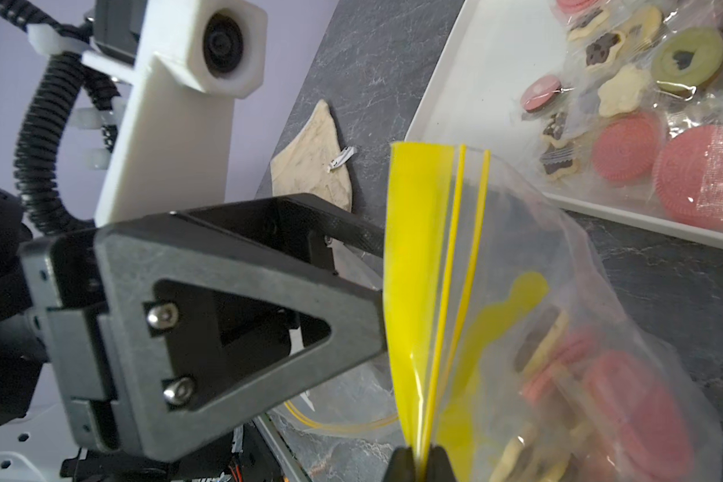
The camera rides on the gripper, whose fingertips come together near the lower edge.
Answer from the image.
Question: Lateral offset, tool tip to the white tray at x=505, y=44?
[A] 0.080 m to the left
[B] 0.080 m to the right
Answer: B

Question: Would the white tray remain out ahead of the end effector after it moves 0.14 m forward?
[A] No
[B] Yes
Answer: B

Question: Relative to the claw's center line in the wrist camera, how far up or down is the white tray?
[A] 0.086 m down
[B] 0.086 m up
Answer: B

